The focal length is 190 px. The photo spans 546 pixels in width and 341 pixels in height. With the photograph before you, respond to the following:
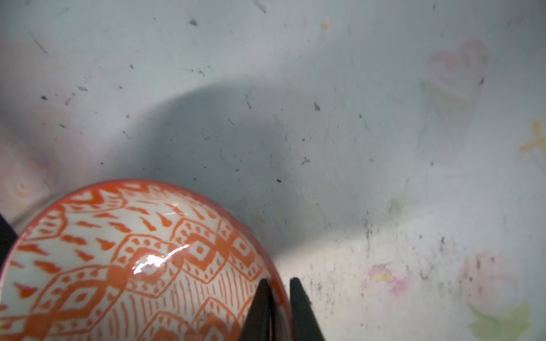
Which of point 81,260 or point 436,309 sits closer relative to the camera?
point 81,260

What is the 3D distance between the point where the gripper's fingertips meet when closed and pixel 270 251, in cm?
3.4

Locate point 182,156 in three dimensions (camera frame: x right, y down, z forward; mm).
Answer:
(-62, -13, 125)

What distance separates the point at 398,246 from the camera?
126mm

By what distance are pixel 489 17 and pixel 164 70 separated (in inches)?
7.92

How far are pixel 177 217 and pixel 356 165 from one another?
11.2 centimetres

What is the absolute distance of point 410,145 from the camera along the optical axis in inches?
4.78

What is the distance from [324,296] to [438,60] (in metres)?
0.157

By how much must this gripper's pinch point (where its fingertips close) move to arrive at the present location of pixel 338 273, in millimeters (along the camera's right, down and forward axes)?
(41, 8, 33)

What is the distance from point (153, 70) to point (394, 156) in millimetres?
161

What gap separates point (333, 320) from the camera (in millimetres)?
130

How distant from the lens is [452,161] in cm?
12.2

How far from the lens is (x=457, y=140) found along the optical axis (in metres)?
0.121

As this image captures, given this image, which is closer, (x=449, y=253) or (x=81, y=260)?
(x=81, y=260)

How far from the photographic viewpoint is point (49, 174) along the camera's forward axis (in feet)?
0.418

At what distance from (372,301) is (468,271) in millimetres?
65

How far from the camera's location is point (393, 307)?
0.421ft

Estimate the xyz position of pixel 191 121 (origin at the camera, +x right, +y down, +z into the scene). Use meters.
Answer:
(-0.055, -0.034, 0.123)

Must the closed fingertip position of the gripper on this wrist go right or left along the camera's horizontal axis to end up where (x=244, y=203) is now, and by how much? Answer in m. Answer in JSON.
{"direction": "left", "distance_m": 0.021}

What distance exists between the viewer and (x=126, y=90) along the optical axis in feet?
0.403

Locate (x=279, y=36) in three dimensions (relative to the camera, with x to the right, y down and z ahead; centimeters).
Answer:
(0.1, -8.2, 11.9)

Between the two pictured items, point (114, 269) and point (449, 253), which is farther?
point (449, 253)

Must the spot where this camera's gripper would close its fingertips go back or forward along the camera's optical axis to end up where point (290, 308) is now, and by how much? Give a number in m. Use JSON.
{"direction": "back", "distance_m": 0.020}

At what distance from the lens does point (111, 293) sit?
105 millimetres

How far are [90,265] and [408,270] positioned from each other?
0.185m
